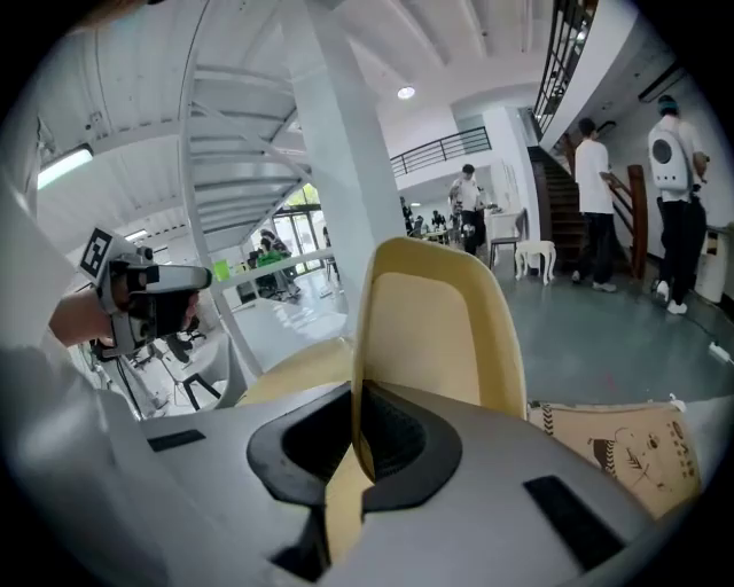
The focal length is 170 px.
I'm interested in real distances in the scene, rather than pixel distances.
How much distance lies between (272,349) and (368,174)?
92.8 centimetres

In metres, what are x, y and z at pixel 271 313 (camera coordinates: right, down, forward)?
(-0.825, 0.178, 1.379)

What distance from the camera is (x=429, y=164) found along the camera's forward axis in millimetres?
4636

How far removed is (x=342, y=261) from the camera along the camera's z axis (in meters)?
0.683

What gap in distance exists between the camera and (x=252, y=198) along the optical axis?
0.837m

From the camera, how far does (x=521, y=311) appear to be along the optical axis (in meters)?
1.185

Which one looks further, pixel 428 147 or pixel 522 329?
pixel 428 147

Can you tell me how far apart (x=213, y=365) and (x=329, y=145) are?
1.181 meters

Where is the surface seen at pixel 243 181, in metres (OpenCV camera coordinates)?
(-0.564, -0.511, 0.612)

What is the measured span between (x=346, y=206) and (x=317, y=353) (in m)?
0.509

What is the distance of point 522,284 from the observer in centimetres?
154.1

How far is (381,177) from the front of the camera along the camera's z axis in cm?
58.5

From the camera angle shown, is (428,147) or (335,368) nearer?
(335,368)

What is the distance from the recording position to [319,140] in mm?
508

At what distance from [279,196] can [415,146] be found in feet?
19.510

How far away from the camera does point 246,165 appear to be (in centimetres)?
50.0

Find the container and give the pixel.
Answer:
[442,334]

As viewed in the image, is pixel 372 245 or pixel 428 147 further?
pixel 428 147
